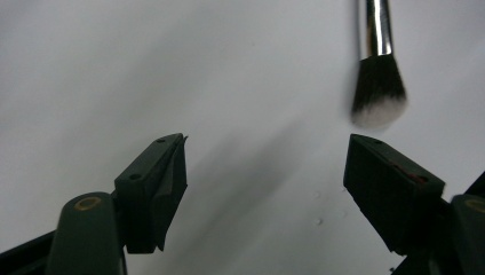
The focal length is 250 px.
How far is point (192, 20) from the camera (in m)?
0.124
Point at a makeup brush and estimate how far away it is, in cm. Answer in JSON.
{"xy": [379, 100], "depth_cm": 13.6}
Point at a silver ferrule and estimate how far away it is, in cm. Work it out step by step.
Pixel: (374, 18)
Opposite edges: (359, 29), (390, 28)
Size in the image = √((390 - 359)² + (29 - 28)²) = 31 px
True size ≈ 1.7 cm
Distance = focal length · true size / size in the image = 250 · 1.7 / 31 = 13.7 cm
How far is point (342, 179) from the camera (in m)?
0.138
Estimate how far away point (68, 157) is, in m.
0.122
